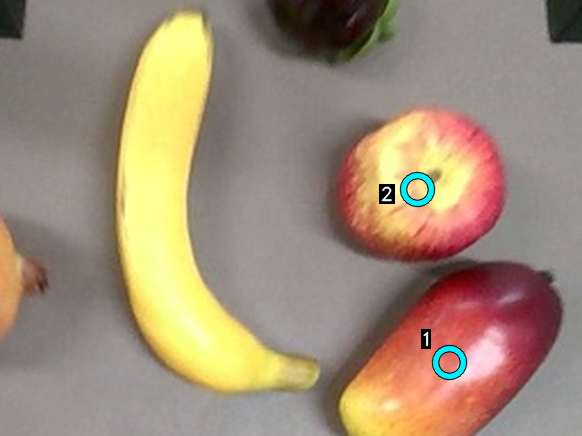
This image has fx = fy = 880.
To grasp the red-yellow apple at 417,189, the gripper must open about 7.6 centimeters.
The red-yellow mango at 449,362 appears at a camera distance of 40.3 centimeters.
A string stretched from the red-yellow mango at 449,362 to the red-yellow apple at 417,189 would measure 8.0 centimeters.
